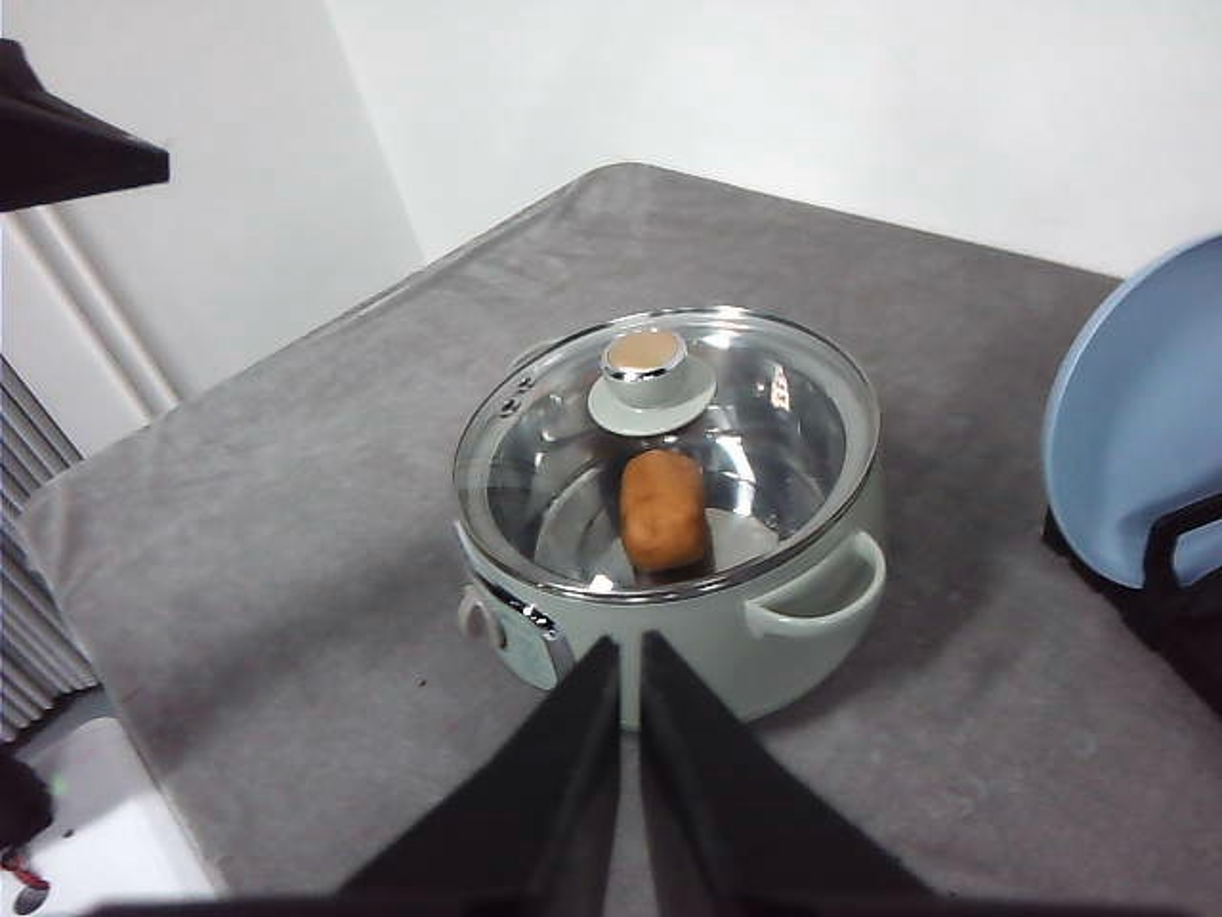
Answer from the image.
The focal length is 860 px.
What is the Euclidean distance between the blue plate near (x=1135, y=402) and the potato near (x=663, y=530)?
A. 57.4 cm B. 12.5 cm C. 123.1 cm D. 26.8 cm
D
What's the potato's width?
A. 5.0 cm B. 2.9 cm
A
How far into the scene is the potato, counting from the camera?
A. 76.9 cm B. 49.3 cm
B
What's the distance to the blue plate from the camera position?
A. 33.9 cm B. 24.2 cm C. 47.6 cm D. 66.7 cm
C
